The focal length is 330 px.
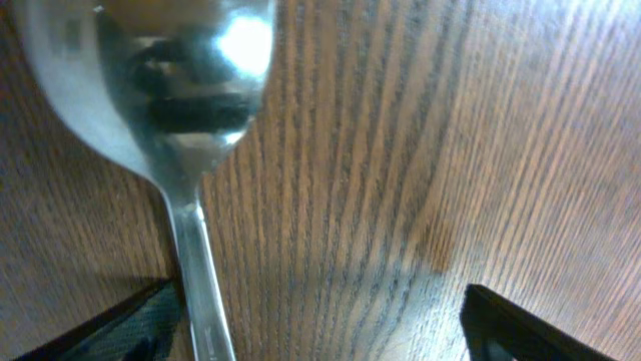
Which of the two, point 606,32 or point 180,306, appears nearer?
point 606,32

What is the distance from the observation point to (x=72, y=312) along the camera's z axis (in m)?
0.10

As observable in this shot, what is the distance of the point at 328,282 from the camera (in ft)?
0.32

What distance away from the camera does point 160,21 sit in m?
0.06

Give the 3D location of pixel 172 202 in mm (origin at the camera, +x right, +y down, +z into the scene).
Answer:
(-37, 6, 82)

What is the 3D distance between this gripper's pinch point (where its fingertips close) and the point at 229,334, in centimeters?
3.4

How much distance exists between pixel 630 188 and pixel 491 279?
46 mm

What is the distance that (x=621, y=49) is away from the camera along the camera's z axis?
0.245 feet

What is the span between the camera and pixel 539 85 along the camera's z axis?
0.08 metres

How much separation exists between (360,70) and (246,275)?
65mm

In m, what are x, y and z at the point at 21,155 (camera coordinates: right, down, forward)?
(-0.069, -0.005, 0.075)

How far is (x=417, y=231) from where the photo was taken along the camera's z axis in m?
0.09

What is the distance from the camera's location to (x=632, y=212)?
0.10m

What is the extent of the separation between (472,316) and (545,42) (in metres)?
0.07

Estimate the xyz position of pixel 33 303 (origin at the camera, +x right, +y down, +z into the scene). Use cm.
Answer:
(-8.3, 3.6, 9.4)

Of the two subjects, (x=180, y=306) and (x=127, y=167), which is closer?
(x=127, y=167)

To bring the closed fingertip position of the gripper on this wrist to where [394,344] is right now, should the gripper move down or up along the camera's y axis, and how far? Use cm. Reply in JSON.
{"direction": "down", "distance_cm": 2.3}

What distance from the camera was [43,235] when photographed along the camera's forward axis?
8.4 centimetres

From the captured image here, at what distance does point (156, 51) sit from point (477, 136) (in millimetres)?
75

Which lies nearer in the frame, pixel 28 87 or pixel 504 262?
pixel 28 87

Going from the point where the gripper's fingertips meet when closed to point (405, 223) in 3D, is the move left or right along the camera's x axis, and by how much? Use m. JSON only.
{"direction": "right", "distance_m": 0.025}

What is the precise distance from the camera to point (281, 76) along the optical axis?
7.2cm

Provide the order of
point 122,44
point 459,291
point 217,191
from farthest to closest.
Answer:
1. point 459,291
2. point 217,191
3. point 122,44

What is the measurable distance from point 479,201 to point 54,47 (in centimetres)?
10.4

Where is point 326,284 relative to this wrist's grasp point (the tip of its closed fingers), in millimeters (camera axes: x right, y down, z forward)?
(3, -3, 4)

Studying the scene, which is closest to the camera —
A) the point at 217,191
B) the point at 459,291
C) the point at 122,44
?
the point at 122,44
